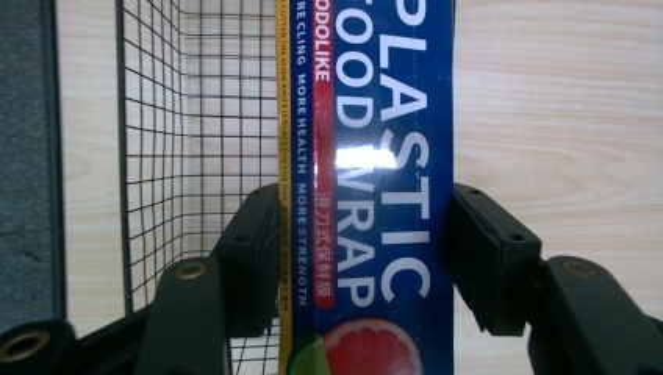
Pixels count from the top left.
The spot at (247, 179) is 0.0 cm above the table.
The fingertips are 12.3 cm off the table.
